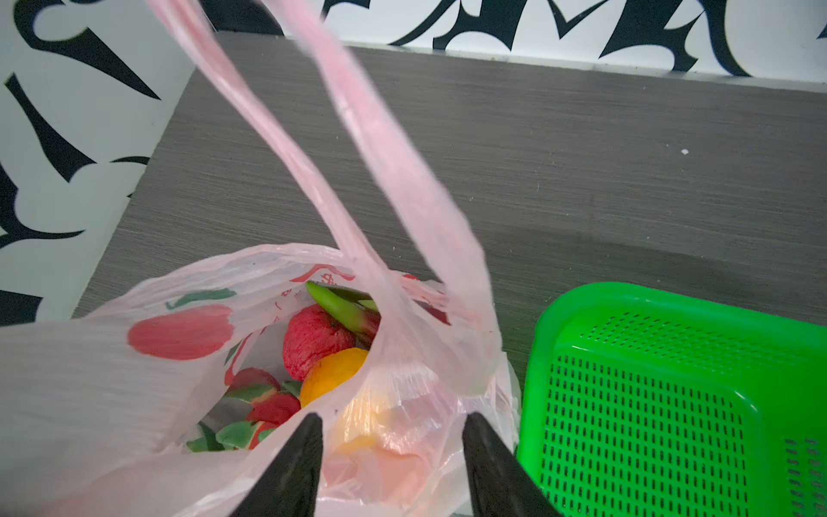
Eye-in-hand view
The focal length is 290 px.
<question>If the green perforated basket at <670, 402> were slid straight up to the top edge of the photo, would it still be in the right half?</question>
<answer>yes</answer>
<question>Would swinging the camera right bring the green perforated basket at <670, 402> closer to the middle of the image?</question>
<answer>yes</answer>
